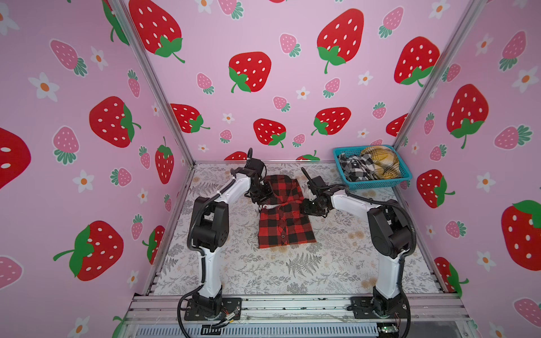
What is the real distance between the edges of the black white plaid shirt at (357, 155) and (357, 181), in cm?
17.9
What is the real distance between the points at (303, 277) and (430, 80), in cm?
99.2
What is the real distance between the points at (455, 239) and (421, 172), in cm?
32.3
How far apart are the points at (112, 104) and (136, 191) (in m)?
0.327
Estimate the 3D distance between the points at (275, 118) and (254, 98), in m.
0.150
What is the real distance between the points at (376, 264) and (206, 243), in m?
0.695
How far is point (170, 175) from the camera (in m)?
1.054
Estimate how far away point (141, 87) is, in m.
0.820
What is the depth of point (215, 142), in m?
1.164
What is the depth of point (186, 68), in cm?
85.3
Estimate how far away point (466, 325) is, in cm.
72.8
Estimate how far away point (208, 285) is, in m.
0.622
